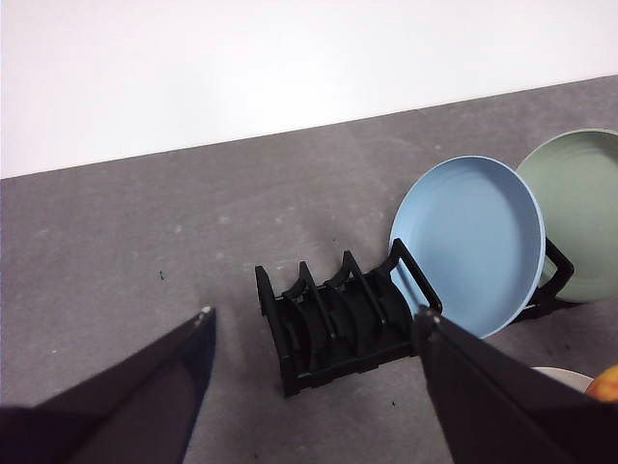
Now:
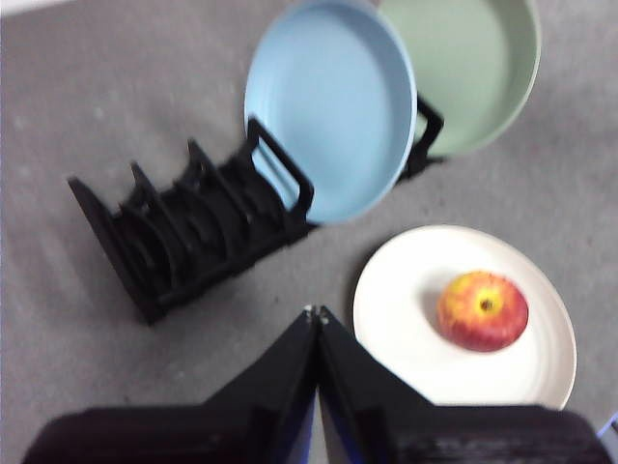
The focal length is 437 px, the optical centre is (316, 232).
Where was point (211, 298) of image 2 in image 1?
[338, 387]
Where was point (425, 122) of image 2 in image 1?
[555, 268]
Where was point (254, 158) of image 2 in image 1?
[392, 275]
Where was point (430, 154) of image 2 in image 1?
[558, 296]
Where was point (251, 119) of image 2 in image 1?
[396, 243]
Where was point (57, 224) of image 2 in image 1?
[233, 300]
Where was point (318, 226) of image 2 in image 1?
hidden
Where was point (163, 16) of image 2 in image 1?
[337, 155]
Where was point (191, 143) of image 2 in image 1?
[347, 253]
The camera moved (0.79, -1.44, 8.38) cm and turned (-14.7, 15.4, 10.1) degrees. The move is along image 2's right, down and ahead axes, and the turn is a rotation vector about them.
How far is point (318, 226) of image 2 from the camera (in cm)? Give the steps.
In image 1: hidden, so can't triangulate
Depth ≈ 45.6 cm
